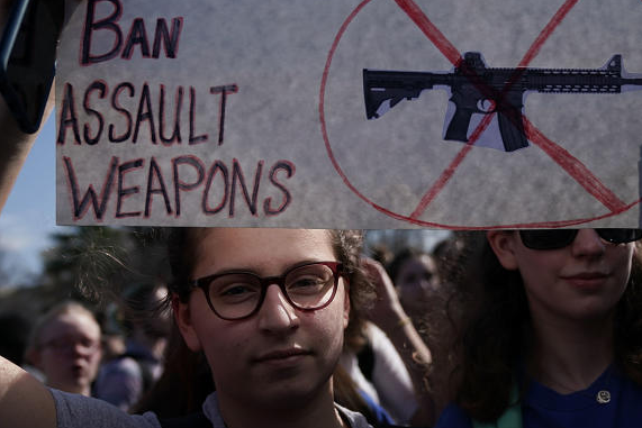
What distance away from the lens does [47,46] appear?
1.30 meters

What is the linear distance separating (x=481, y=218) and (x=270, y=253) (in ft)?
1.61

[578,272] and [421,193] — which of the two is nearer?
[421,193]

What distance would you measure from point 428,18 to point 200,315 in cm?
76

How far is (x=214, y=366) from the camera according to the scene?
1.60m

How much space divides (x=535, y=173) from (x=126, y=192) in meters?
0.69

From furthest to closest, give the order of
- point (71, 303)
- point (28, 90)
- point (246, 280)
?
point (71, 303) > point (246, 280) > point (28, 90)

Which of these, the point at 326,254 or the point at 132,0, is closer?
the point at 132,0

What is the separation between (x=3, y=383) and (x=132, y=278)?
0.48 m

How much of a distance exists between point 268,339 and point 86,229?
64 cm

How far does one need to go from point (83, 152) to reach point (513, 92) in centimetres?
74

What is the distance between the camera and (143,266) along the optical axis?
188 cm

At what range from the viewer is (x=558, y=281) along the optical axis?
1804 mm

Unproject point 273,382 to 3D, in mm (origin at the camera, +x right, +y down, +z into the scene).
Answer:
(-90, 326, 1535)

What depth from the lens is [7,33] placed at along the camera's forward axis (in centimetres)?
117

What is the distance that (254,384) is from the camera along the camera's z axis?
1.54m

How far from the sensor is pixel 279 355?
1537mm

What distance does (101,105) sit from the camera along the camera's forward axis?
4.46ft

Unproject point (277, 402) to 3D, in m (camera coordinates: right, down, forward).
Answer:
(-0.08, 0.37, 1.55)

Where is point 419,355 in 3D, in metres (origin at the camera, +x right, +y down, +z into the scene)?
(0.36, 0.51, 2.80)

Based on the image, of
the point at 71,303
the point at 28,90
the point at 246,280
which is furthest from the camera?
the point at 71,303

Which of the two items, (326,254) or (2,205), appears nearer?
(2,205)

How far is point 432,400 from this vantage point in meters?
2.64
